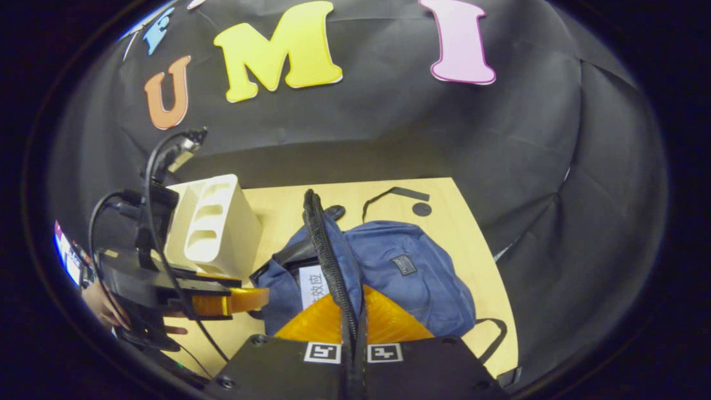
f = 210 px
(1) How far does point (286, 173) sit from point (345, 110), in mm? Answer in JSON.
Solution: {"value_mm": 317}
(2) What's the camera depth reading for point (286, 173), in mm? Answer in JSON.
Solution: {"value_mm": 701}
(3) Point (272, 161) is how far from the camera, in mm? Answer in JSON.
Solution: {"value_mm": 660}
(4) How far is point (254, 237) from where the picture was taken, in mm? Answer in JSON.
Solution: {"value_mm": 530}
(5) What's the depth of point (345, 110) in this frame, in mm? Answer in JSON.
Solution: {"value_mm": 531}
